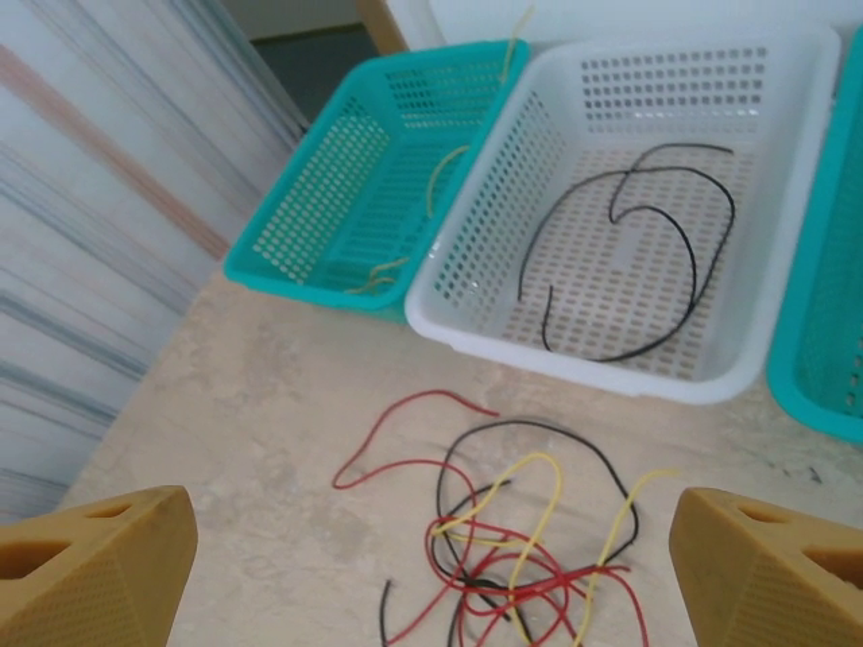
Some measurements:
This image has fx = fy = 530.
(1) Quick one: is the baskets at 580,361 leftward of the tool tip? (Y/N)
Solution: N
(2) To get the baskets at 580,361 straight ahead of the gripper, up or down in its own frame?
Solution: down
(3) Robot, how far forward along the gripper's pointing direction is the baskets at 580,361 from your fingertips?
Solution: about 24.1 cm
